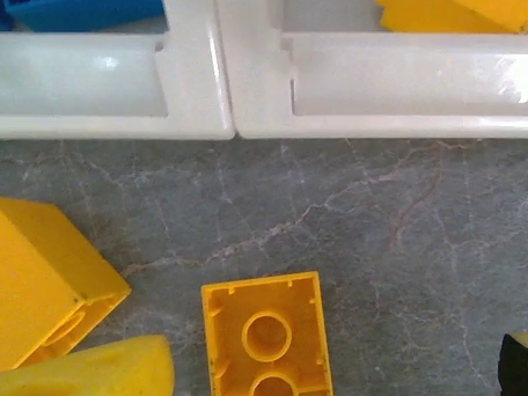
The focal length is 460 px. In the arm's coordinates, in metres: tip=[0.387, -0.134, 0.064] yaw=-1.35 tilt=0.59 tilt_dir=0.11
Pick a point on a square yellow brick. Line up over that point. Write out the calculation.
Square yellow brick: pixel (22, 281)
Where the gripper would land: (321, 329)
Offset right in the picture ≈ -0.077 m
Offset up in the picture ≈ 0.015 m
Picture right, in the arm's axes = (cos(yaw), sin(yaw)) = (cos(-1.35), sin(-1.35)) = (0.219, -0.976)
Picture up, in the arm's axes = (-sin(yaw), cos(yaw)) = (0.976, 0.219)
Move = offset right × picture right + offset up × picture up = -0.077 × (0.219, -0.976) + 0.015 × (0.976, 0.219) = (-0.002, 0.078) m
Target = tip + move = (0.387, -0.134) + (-0.002, 0.078) = (0.385, -0.056) m
Distance to move = √((-0.002)² + 0.078²) = 0.078 m
Already lined up (within 0.02 m)? 0.078 ≥ 0.02, so no
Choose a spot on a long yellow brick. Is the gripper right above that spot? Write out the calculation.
Long yellow brick: pixel (270, 368)
Where the gripper would land: (321, 329)
Offset right in the picture ≈ -0.015 m
Offset up in the picture ≈ -0.010 m
Picture right, in the arm's axes = (cos(yaw), sin(yaw)) = (cos(-1.35), sin(-1.35)) = (0.219, -0.976)
Picture up, in the arm's axes = (-sin(yaw), cos(yaw)) = (0.976, 0.219)
Move = offset right × picture right + offset up × picture up = -0.015 × (0.219, -0.976) + (-0.010) × (0.976, 0.219) = (-0.013, 0.012) m
Target = tip + move = (0.387, -0.134) + (-0.013, 0.012) = (0.374, -0.122) m
Distance to move = √((-0.013)² + 0.012²) = 0.018 m
Lined up (within 0.02 m)? 0.018 < 0.02, so yes
